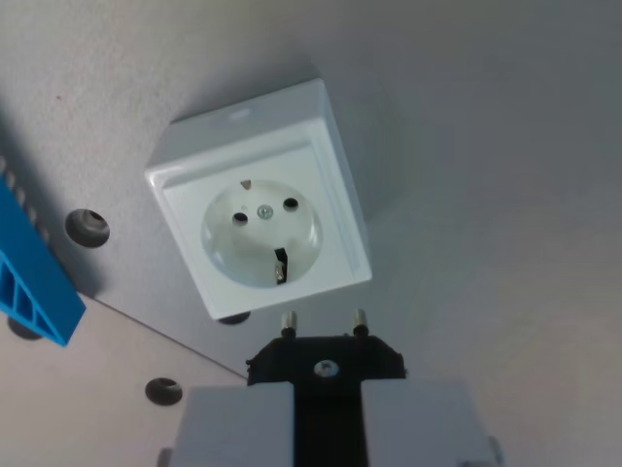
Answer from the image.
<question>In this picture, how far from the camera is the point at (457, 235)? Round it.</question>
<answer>25 cm</answer>
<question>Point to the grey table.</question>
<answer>(505, 146)</answer>
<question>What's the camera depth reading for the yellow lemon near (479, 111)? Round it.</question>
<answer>not visible</answer>
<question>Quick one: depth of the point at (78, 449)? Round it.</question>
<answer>31 cm</answer>
